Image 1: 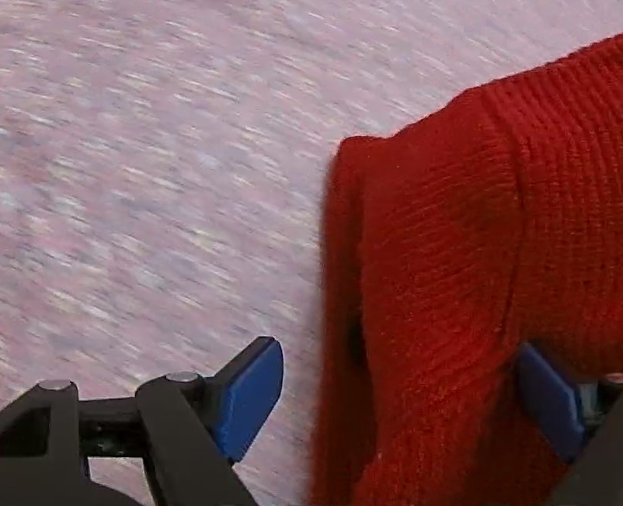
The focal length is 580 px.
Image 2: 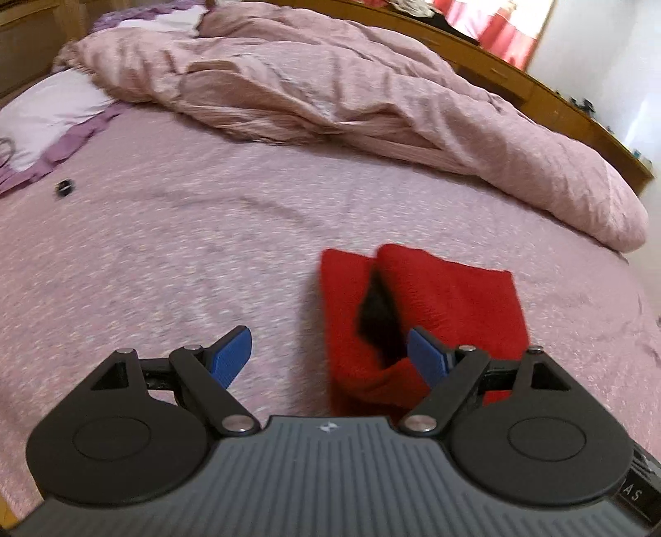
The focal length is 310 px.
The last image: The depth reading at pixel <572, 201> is 58.7 cm.
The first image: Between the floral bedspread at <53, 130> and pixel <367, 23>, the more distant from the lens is pixel <367, 23>.
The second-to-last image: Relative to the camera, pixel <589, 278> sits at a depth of 13.7 cm.
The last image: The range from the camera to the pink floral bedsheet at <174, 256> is 32.5 cm.
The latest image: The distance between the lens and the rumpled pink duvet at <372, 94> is 51.5 cm.
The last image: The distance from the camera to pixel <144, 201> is 37.1 cm.
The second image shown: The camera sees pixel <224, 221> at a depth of 38.4 cm.
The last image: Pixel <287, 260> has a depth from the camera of 36.4 cm.
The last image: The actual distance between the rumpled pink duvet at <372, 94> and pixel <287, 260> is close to 36.6 cm.
